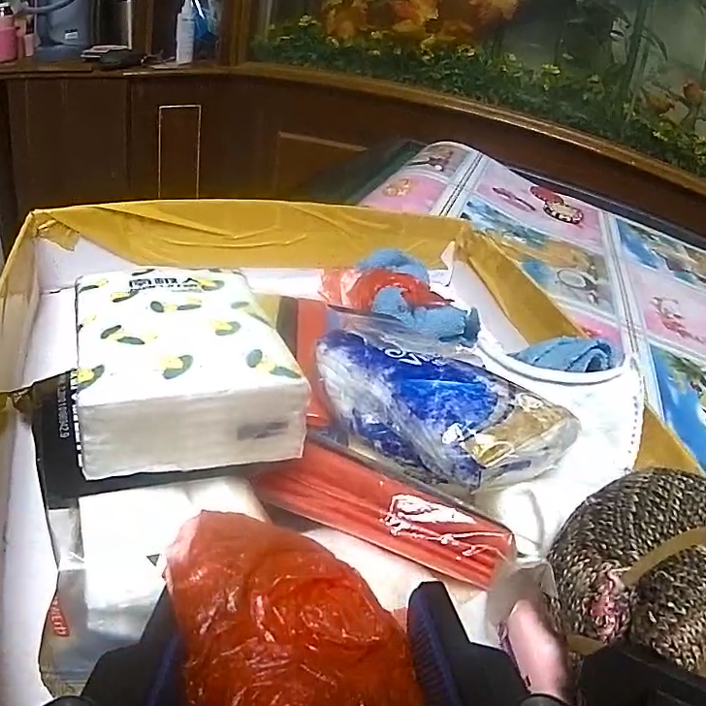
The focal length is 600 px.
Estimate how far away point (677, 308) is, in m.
0.401
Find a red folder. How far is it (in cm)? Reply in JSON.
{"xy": [387, 510], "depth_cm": 14.9}
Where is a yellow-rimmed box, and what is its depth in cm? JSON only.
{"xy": [212, 224], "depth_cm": 27.9}
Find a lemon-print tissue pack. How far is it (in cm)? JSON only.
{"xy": [178, 369], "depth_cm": 13.2}
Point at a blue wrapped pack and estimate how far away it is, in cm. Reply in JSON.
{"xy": [416, 399], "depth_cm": 17.4}
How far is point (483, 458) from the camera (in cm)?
16.1
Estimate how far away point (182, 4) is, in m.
1.185
